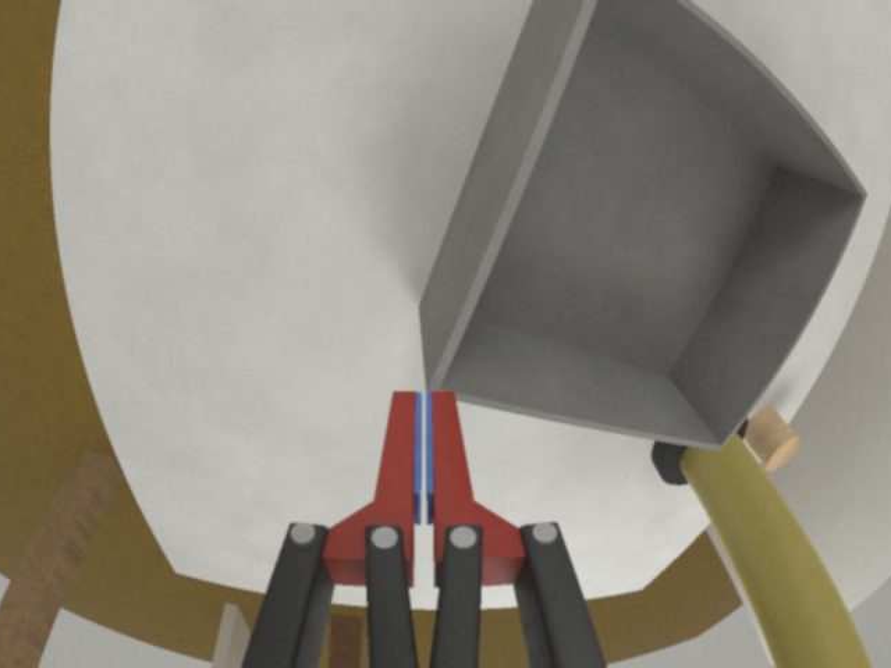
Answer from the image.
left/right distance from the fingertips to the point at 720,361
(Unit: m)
Roughly 0.177 m to the right.
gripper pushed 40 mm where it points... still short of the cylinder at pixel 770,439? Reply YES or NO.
YES
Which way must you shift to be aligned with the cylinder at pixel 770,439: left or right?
Easy: right.
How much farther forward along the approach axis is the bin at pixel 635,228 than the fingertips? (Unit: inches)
Still 4.3 in.
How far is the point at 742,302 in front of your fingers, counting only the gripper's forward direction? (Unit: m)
About 0.088 m, forward only.
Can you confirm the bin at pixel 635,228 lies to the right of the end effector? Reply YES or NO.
YES
